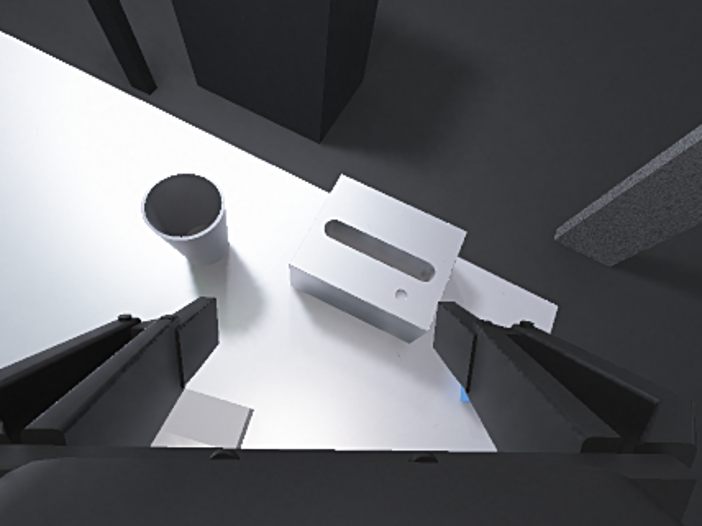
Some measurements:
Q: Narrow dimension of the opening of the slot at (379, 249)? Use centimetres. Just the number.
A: 2
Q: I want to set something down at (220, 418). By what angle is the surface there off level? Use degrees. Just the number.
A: 0
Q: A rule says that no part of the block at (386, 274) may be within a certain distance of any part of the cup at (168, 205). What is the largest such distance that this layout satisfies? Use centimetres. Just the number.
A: 7
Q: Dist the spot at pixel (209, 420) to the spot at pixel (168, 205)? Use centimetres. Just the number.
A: 21
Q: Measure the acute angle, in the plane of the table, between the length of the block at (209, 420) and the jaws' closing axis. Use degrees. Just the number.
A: 15
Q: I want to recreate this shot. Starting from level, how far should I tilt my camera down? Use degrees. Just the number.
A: 64
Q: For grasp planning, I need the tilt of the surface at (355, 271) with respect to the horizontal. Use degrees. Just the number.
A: 0
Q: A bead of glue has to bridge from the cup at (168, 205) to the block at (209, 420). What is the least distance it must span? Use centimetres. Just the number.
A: 13
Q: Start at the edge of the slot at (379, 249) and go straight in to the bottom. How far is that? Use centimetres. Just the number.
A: 4
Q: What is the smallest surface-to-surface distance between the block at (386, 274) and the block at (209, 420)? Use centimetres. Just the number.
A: 13
